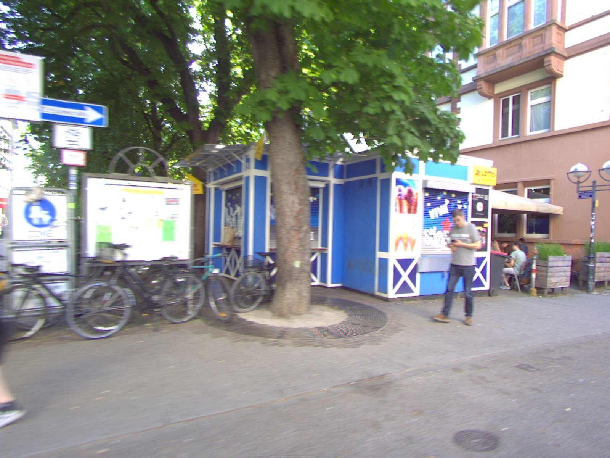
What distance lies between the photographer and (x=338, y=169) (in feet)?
29.2

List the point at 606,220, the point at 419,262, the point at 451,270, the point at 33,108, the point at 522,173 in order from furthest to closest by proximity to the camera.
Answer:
the point at 522,173 > the point at 606,220 > the point at 419,262 > the point at 451,270 > the point at 33,108

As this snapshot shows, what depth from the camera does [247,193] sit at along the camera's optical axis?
7717 millimetres

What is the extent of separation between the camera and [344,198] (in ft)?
28.9

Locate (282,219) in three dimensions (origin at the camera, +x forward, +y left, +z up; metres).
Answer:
(6.19, 0.37, 0.15)

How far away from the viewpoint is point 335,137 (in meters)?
6.14

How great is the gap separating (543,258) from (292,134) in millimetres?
7852

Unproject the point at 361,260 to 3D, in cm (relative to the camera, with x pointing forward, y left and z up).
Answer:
(826, -124, -67)

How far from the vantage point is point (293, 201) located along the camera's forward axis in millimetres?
6169

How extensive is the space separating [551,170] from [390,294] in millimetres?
10153

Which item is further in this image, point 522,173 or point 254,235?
point 522,173

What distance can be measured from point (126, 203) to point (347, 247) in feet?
16.3

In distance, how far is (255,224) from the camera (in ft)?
25.5

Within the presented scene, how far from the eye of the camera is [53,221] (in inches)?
191

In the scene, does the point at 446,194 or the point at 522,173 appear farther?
the point at 522,173

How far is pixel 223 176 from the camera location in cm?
971

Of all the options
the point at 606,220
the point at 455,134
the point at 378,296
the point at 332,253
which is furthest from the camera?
the point at 606,220

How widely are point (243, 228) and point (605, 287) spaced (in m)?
10.7

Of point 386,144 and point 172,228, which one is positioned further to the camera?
point 386,144

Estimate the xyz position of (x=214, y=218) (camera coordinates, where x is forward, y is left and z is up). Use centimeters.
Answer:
(1015, 248, 28)

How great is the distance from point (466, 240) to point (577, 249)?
988 cm

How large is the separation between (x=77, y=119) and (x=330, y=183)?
5295mm

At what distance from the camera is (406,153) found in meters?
6.99
